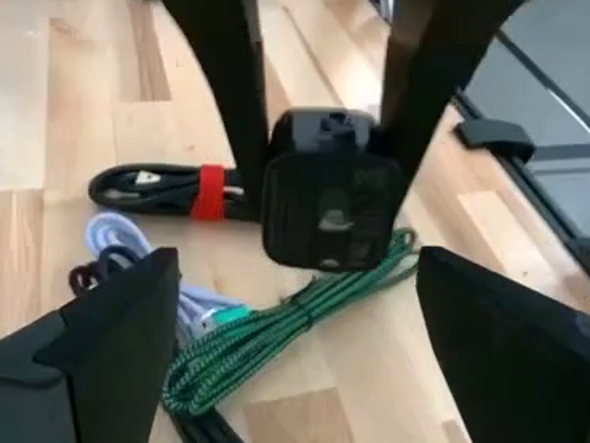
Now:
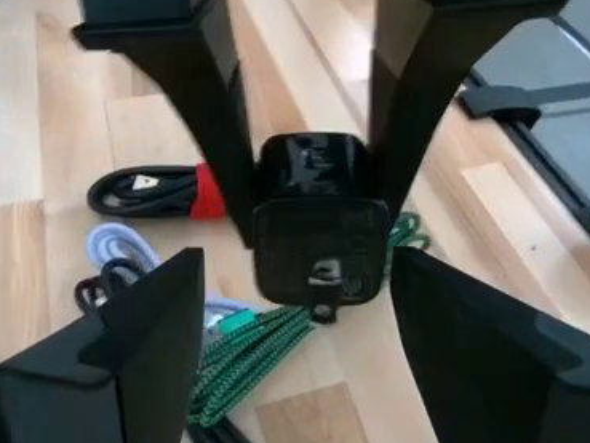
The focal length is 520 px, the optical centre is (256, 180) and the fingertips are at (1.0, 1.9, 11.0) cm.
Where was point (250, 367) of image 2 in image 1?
[243, 358]
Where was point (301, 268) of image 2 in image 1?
[311, 222]
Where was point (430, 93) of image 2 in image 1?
[447, 66]
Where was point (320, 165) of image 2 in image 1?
[336, 128]
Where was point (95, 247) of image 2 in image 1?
[93, 234]
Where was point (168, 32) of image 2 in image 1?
out of view
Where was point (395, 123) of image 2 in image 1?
[409, 93]
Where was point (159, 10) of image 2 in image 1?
out of view
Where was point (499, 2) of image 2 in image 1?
out of view
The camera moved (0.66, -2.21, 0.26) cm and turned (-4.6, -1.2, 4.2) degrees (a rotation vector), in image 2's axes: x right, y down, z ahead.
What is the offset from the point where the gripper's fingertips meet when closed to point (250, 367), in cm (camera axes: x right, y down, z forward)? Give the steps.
In image 1: (243, 358)
Lens distortion: small
Without the rotation = (243, 358) rotated by (4.6, 1.2, -4.2) degrees = (265, 313)
Shift in y = 313 − 367 = -54 px
Pixels from centre = 313 − 180 = 133 px
Depth = (focal length × move down − pixels from centre × move ahead) ÷ shift = (520 × (-2.21) − 133 × 0.26) ÷ (-54) = (-1149.2 − 34.58) ÷ (-54) = -1183.78 ÷ (-54) = 21.9 cm
Right of the camera = (x − centre x) × depth ÷ focal length = (250 − 256) × 21.9 ÷ 520 = -0.3 cm
Down from the camera = (y − centre y) × depth ÷ focal length = (367 − 180) × 21.9 ÷ 520 = 7.9 cm
From the fingertips = (right, down, depth) − fingertips = (-0.3, 7.9, 21.9) − (1.0, 1.9, 11.0) = (-1.3, 6.0, 10.9) cm
Between the fingers? no
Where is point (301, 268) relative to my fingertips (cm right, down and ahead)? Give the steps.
In image 1: (311, 222)
Lens distortion: small
Without the rotation = (311, 222) rotated by (4.6, 1.2, -4.2) degrees = (323, 176)
Shift in y = 176 − 268 = -92 px
Pixels from centre = 176 − 180 = -4 px
Depth = (focal length × move down − pixels from centre × move ahead) ÷ shift = (520 × (-2.21) − (-4) × 0.26) ÷ (-92) = (-1149.2 − (-1.04)) ÷ (-92) = -1148.16 ÷ (-92) = 12.5 cm
Right of the camera = (x − centre x) × depth ÷ focal length = (301 − 256) × 12.5 ÷ 520 = 1.1 cm
Down from the camera = (y − centre y) × depth ÷ focal length = (268 − 180) × 12.5 ÷ 520 = 2.1 cm
From the fingertips = (right, down, depth) − fingertips = (1.1, 2.1, 12.5) − (1.0, 1.9, 11.0) = (0.1, 0.2, 1.5) cm
Between the fingers? maybe
